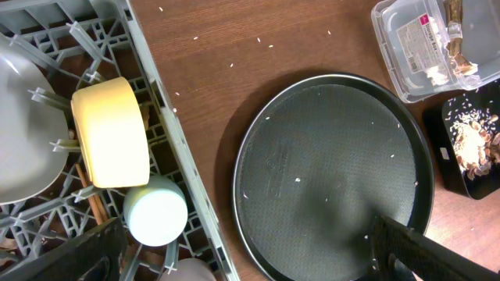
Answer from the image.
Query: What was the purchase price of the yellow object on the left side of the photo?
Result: The price of the yellow object cannot be determined from the photo.
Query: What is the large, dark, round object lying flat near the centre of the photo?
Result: It is a round black tray.
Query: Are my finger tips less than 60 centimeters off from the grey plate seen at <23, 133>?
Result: Yes.
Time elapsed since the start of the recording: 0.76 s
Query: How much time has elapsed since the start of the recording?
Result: 0.76 s
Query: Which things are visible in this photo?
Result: Dish rack, white dish, yellow object, pale green cup, round black tray, clear plastic container, black container of pale flakes, wooden surface
